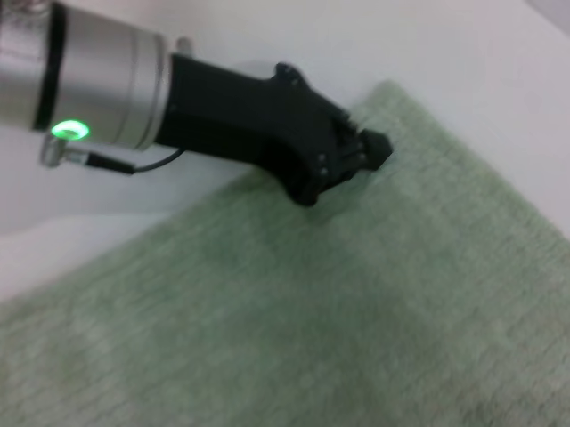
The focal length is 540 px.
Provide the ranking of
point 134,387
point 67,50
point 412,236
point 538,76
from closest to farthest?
point 67,50, point 134,387, point 412,236, point 538,76

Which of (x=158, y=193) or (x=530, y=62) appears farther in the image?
(x=530, y=62)

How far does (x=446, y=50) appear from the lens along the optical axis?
1.221ft

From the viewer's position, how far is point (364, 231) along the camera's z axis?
12.11 inches

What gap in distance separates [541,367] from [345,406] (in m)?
0.102

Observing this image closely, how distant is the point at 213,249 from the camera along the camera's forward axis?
11.84 inches

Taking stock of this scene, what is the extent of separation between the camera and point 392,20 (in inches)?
15.27

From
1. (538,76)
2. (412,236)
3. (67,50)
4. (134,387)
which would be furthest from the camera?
(538,76)

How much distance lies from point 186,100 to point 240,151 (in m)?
0.041

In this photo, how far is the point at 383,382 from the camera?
0.271 metres

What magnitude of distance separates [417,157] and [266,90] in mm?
109

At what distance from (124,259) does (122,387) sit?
2.68 inches

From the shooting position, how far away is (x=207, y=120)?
24.8cm

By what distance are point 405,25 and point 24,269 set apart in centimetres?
29.3

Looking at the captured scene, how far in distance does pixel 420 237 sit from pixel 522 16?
0.658 ft

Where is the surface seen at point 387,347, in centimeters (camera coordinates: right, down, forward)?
(5.0, 6.8, 27.8)

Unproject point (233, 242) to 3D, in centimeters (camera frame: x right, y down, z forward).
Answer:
(-3.2, 1.6, 30.3)

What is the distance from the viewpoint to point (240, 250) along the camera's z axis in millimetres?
301

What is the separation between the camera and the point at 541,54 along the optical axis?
372mm

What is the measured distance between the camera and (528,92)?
355mm

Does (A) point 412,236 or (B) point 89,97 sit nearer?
(B) point 89,97

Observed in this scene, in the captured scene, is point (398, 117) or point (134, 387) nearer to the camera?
point (134, 387)

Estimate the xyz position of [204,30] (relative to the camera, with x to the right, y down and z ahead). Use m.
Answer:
(-0.061, -0.130, 0.383)
